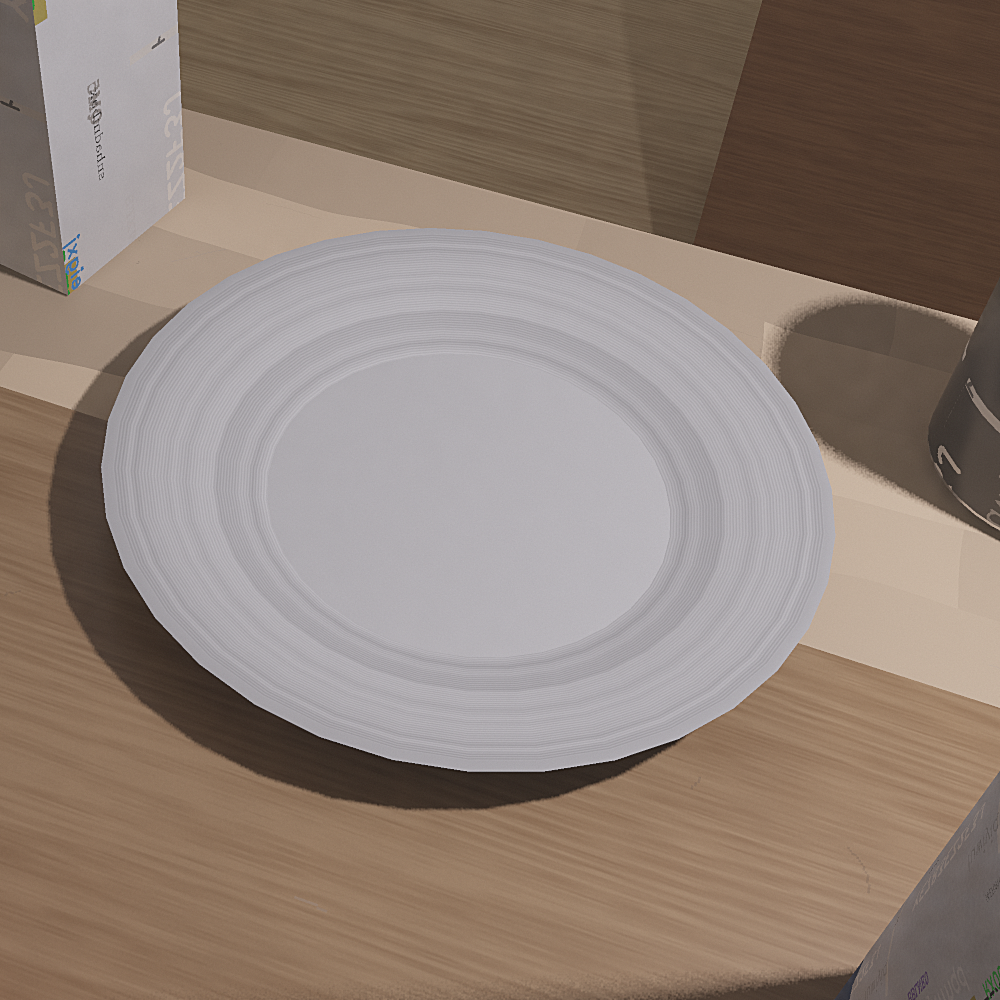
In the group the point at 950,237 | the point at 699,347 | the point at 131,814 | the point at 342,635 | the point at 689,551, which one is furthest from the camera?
the point at 950,237

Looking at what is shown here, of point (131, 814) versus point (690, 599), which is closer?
point (131, 814)

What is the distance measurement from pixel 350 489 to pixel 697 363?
120 mm

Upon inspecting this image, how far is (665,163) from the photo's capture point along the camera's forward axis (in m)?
1.95

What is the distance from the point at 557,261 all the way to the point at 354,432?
3.79 inches

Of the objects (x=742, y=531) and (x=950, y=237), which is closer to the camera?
(x=742, y=531)

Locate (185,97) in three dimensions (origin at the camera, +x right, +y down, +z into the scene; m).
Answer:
(-0.418, -0.535, 1.915)

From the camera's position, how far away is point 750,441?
1.428 feet

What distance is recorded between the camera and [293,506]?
40.9 cm

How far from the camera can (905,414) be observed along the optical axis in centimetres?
47.6

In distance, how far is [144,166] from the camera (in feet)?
1.54

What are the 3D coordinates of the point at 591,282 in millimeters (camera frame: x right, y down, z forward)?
(30, -71, 472)

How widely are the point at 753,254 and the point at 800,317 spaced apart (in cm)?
113.2

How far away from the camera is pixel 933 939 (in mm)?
248

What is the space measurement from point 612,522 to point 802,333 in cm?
12.3

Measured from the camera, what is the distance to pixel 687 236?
1851 mm

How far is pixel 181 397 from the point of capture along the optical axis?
41.7cm

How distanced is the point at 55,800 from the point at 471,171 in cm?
162.3

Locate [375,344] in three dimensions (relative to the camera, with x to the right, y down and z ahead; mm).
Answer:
(-39, -49, 455)

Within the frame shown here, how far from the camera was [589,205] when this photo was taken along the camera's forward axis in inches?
73.56

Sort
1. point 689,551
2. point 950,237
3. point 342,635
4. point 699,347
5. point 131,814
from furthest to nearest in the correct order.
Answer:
1. point 950,237
2. point 699,347
3. point 689,551
4. point 342,635
5. point 131,814

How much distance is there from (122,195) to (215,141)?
7.3 centimetres
